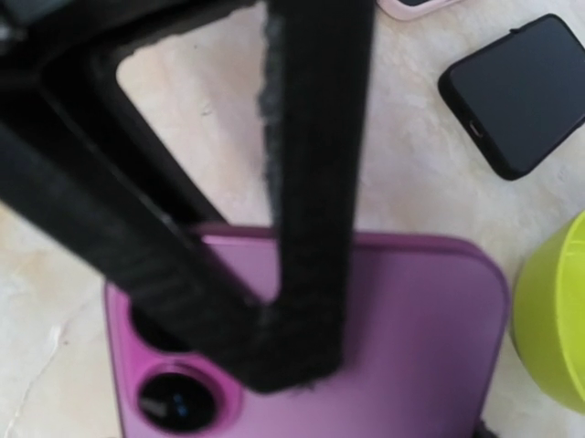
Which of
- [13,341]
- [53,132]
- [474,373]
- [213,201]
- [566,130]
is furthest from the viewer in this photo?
[566,130]

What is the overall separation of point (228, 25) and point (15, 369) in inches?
7.22

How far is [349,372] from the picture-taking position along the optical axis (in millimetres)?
78

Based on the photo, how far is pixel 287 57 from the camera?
4.7 cm

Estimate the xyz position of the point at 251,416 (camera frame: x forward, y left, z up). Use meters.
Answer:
(0.081, 0.007, -0.036)

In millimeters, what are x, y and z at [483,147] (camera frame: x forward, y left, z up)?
(247, -109, 40)

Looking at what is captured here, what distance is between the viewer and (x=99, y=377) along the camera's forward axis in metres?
0.165

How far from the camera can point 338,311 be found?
6.7 cm

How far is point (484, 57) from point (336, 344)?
0.817 ft

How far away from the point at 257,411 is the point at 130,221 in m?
0.044

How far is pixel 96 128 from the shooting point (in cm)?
7.4

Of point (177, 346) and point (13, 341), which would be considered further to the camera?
point (13, 341)

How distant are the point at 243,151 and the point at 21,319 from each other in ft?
0.382

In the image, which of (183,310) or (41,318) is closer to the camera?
(183,310)

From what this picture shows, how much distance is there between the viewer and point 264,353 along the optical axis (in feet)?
0.228

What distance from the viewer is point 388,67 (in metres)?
0.247

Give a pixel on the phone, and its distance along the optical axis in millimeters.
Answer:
(402, 311), 75 millimeters

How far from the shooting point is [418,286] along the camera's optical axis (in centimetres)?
7.3
